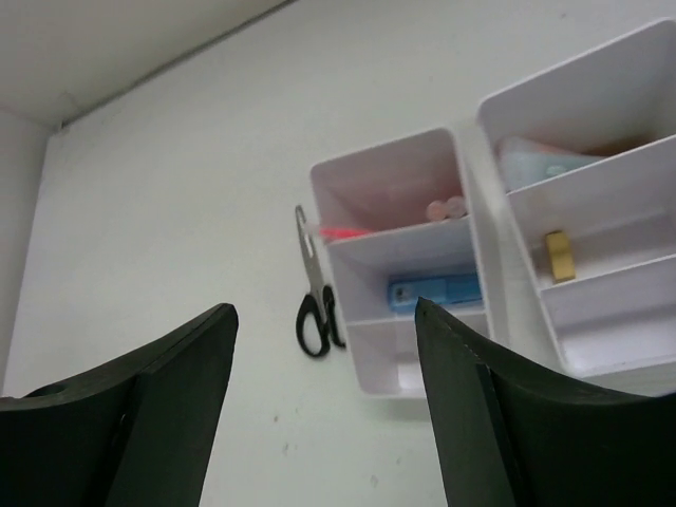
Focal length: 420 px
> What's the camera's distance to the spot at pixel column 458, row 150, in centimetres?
Around 22.4 cm.
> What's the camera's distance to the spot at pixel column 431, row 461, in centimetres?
Around 31.6 cm.
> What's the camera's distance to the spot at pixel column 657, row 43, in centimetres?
Around 19.4 cm.
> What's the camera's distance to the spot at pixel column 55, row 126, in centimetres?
Around 76.7 cm.
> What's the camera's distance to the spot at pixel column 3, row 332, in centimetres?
Around 67.7 cm.
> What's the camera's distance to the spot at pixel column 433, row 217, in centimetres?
Around 23.8 cm.
